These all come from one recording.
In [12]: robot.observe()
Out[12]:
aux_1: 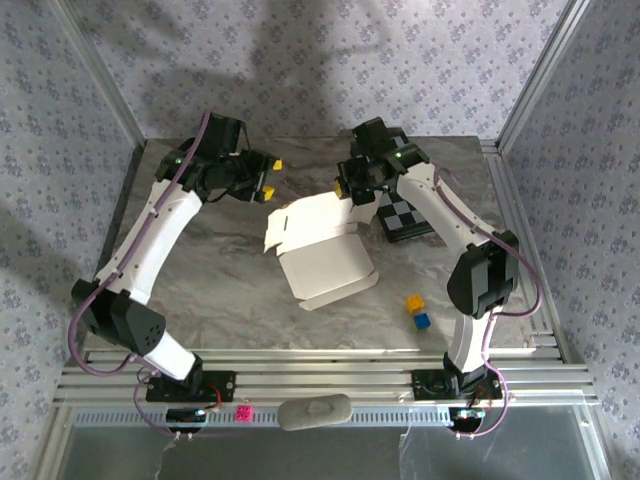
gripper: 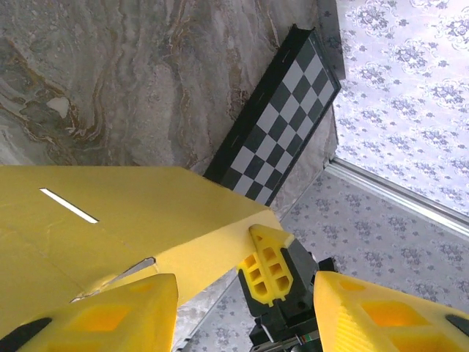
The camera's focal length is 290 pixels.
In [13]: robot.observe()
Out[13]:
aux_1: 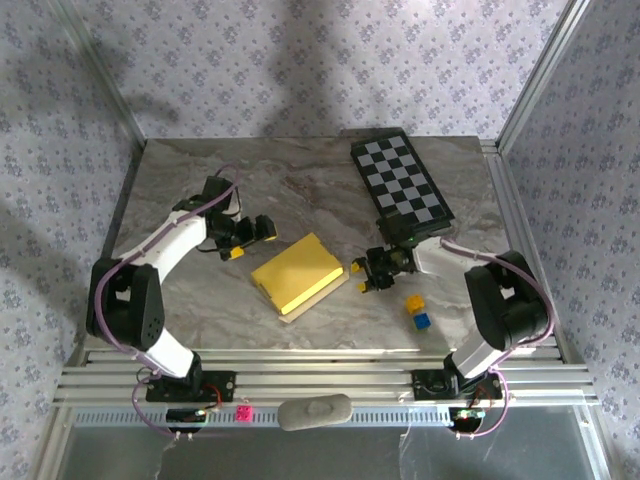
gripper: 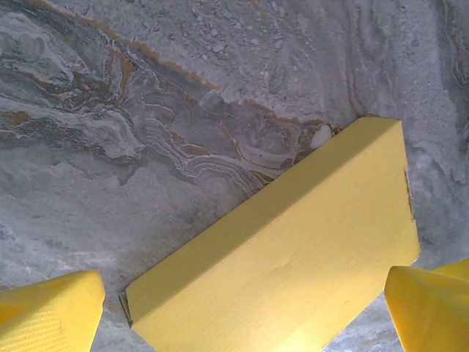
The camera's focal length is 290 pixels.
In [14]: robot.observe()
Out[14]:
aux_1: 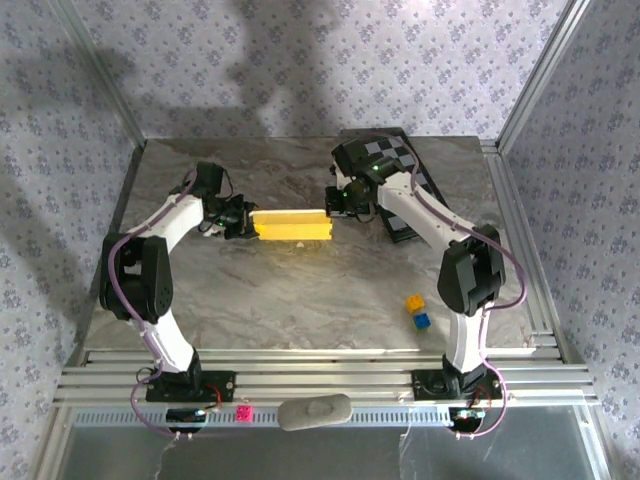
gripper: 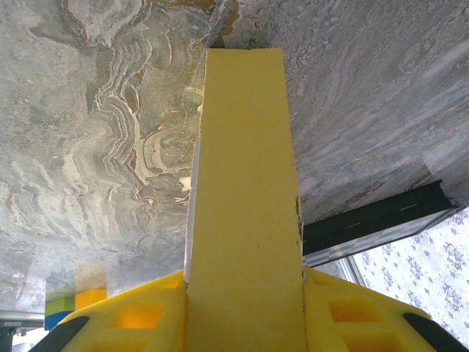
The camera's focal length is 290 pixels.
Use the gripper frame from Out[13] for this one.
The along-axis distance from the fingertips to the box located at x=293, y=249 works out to 6.8 centimetres.
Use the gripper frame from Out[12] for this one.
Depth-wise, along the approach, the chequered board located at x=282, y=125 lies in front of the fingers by 43.1 centimetres.
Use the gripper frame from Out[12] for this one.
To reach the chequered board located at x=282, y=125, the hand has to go right.
